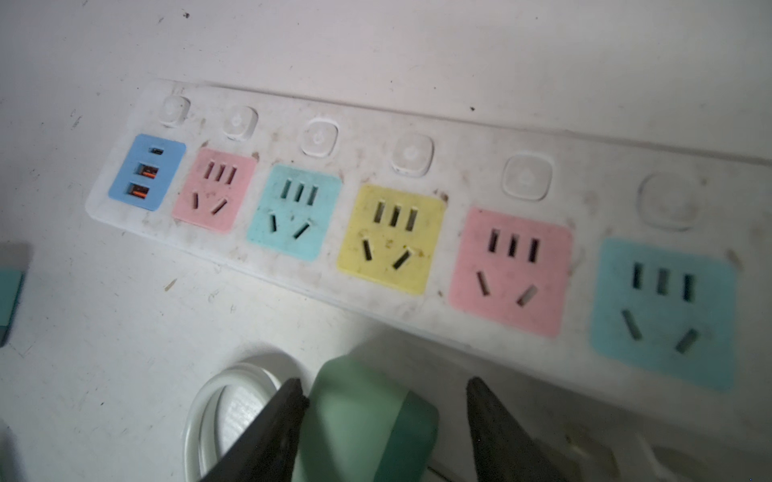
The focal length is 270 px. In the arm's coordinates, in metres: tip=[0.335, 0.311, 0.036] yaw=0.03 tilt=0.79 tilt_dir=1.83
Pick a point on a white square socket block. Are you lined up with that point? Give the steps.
White square socket block: at (588, 203)
Where the gripper would land if lowered straight down: (394, 378)
Offset right in the image ≈ 0.073 m
Offset up in the image ≈ 0.056 m
Image right, in the arm's axes = (cos(yaw), sin(yaw)) = (cos(0.03), sin(0.03)) = (1.000, 0.030)
Image up, in the arm's axes = (-sin(yaw), cos(yaw)) = (-0.030, 1.000)
Move = offset right × image right + offset up × image up = 0.073 × (1.000, 0.030) + 0.056 × (-0.030, 1.000) = (0.071, 0.058) m
Target = tip + move = (0.335, 0.311) + (0.071, 0.058) = (0.406, 0.369) m
Distance to move = √(0.071² + 0.058²) = 0.092 m
Lined up (within 0.02 m)? 0.092 ≥ 0.02, so no
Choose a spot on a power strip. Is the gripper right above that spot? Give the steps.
Power strip: at (577, 258)
Where the gripper would land if lowered straight down: (394, 378)
Offset right in the image ≈ 0.066 m
Offset up in the image ≈ 0.039 m
Image right, in the arm's axes = (cos(yaw), sin(yaw)) = (cos(0.03), sin(0.03)) = (1.000, 0.030)
Image up, in the arm's axes = (-sin(yaw), cos(yaw)) = (-0.030, 1.000)
Move = offset right × image right + offset up × image up = 0.066 × (1.000, 0.030) + 0.039 × (-0.030, 1.000) = (0.065, 0.041) m
Target = tip + move = (0.335, 0.311) + (0.065, 0.041) = (0.400, 0.352) m
Distance to move = √(0.065² + 0.041²) = 0.077 m
Lined up (within 0.02 m)? 0.077 ≥ 0.02, so no
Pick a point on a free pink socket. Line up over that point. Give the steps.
Free pink socket: at (510, 275)
Where the gripper would land if lowered straight down: (394, 378)
Offset right in the image ≈ 0.045 m
Offset up in the image ≈ 0.035 m
Image right, in the arm's axes = (cos(yaw), sin(yaw)) = (cos(0.03), sin(0.03)) = (1.000, 0.030)
Image up, in the arm's axes = (-sin(yaw), cos(yaw)) = (-0.030, 1.000)
Move = offset right × image right + offset up × image up = 0.045 × (1.000, 0.030) + 0.035 × (-0.030, 1.000) = (0.044, 0.036) m
Target = tip + move = (0.335, 0.311) + (0.044, 0.036) = (0.379, 0.347) m
Distance to move = √(0.044² + 0.036²) = 0.057 m
Lined up before the move (within 0.02 m)? 0.057 ≥ 0.02, so no
